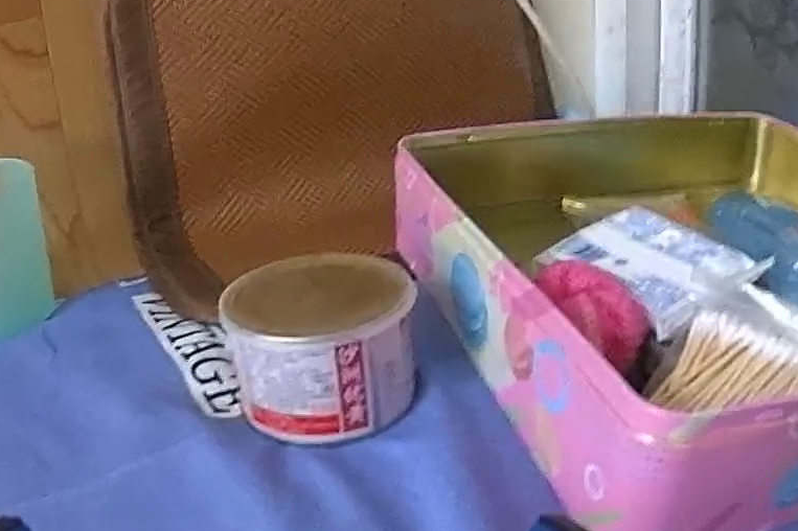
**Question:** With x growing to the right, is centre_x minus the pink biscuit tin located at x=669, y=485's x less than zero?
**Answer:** Yes.

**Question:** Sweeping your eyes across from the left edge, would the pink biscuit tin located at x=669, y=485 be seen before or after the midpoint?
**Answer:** After.

